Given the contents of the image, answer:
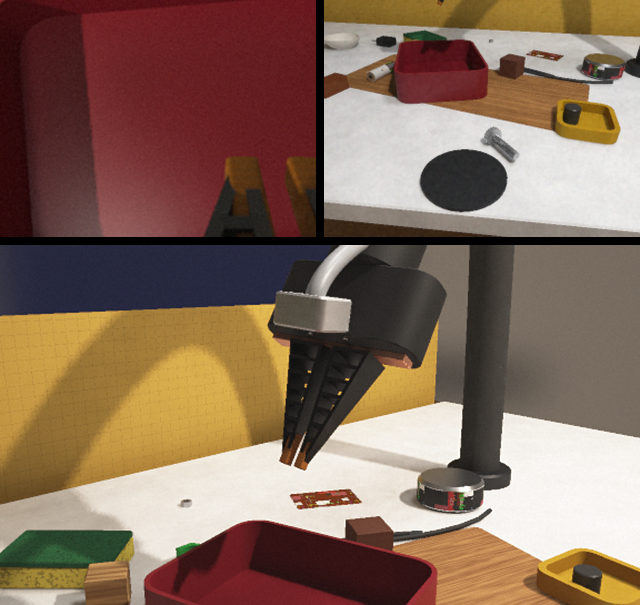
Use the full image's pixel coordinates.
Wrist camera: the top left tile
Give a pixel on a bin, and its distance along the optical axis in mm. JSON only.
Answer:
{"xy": [162, 117], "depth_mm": 247}

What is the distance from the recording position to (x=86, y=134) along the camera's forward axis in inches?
9.72

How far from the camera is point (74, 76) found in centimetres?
24.7

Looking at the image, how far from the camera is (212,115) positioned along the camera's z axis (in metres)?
0.247

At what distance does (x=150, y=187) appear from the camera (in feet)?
0.810
